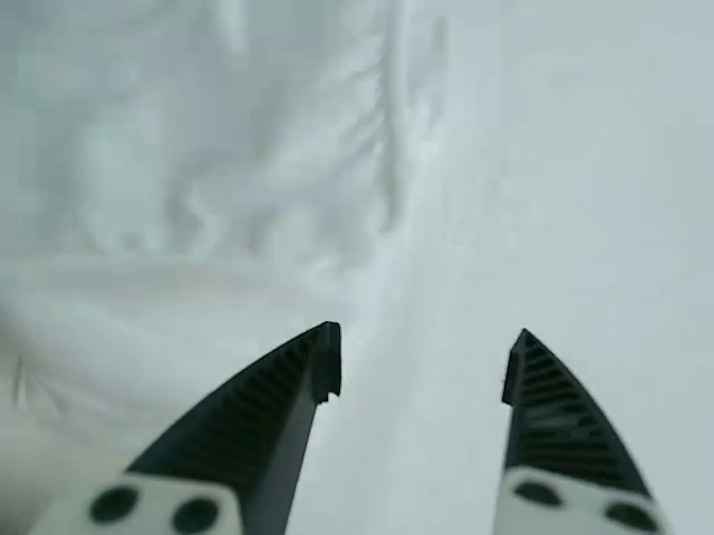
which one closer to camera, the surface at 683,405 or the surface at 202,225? The surface at 202,225
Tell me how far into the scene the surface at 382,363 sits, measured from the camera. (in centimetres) Around 21.9 cm
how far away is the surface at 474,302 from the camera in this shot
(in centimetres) Around 22.9 cm
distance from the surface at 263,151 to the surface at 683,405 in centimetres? Around 23.5 cm
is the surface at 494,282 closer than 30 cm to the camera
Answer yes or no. Yes
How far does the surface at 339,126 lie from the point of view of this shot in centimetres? Around 21.8 cm
